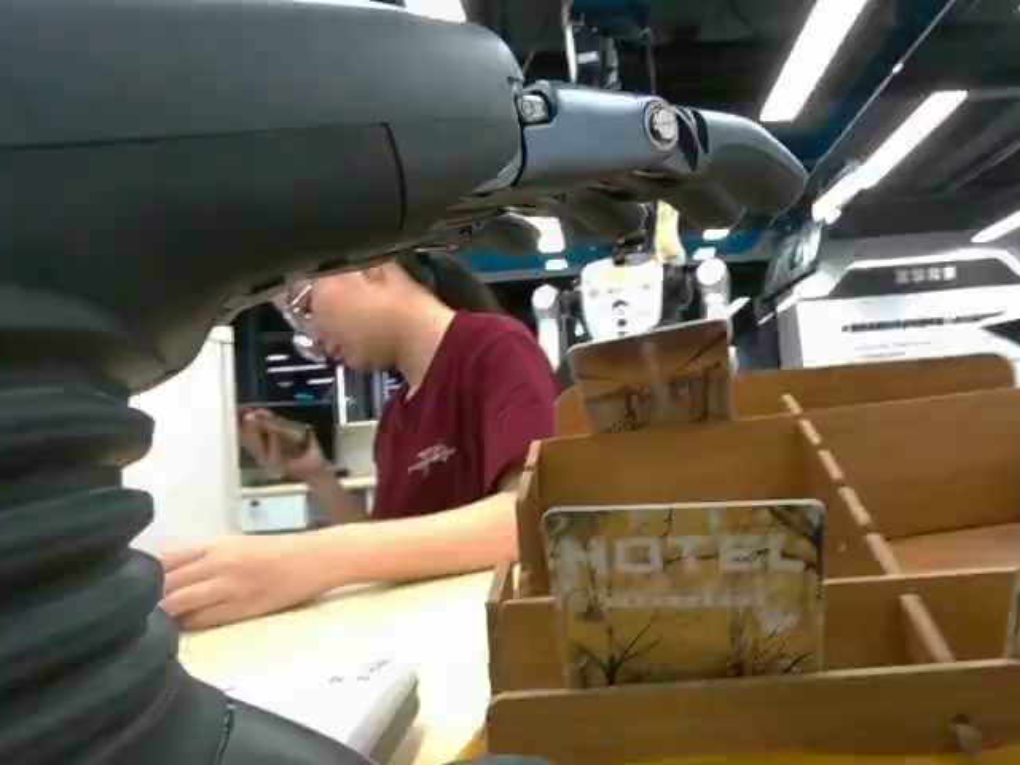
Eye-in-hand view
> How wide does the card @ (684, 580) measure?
4.9 cm
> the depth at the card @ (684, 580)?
12.8 cm
